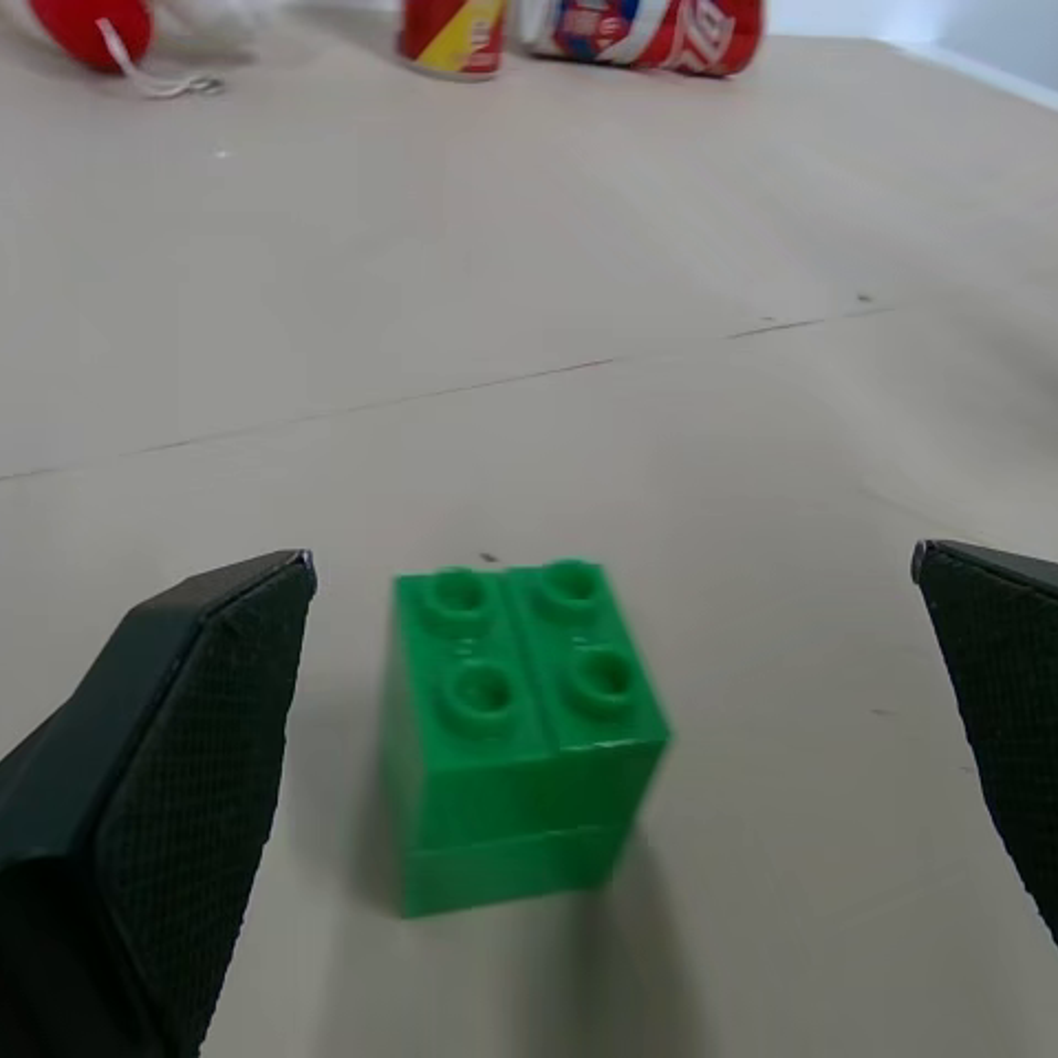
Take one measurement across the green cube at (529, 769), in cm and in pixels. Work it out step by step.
Real span ≈ 5.1 cm
Opposite edges: (505, 570), (545, 893)
Span in the image = √((545 - 505)² + (893 - 570)²) = 325 px
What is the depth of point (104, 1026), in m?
0.062
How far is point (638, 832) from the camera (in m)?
0.148
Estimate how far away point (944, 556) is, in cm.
9.9
